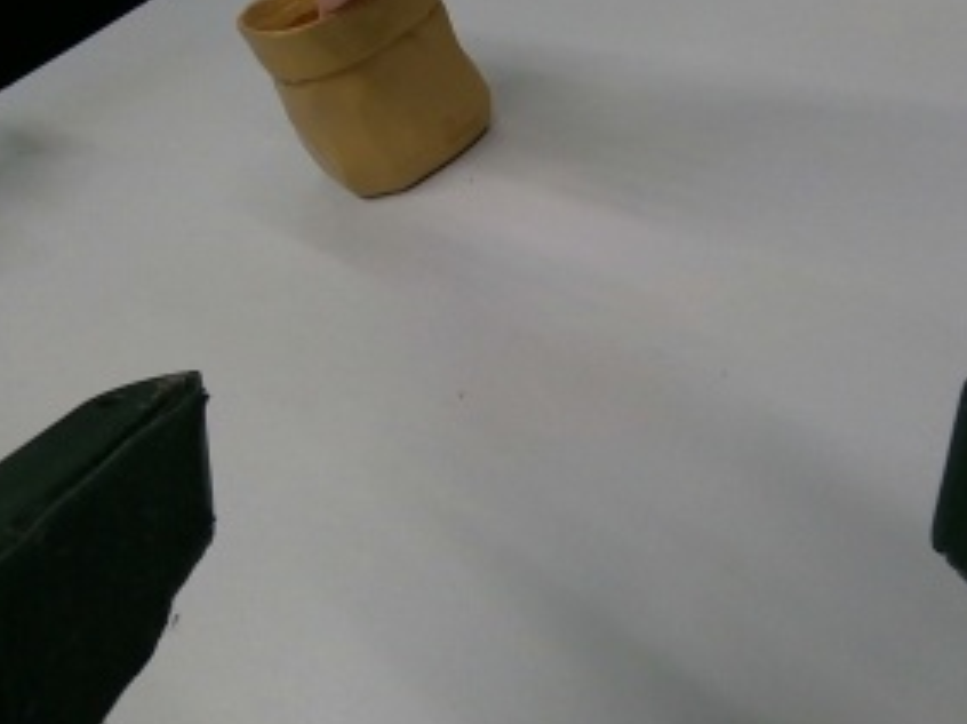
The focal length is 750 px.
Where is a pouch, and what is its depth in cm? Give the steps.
Location: (365, 70)
Edge pixels: (341, 11), (423, 181)
Size in the image = sqrt((423 - 341)^2 + (181 - 11)^2) = 189 px
Actual size: about 7.4 cm
Depth = focal length * actual size / size in the image = 750 * 7.4 / 189 = 29.4 cm
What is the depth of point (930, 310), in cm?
20.3
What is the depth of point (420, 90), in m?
0.29
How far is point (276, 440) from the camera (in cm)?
24.2
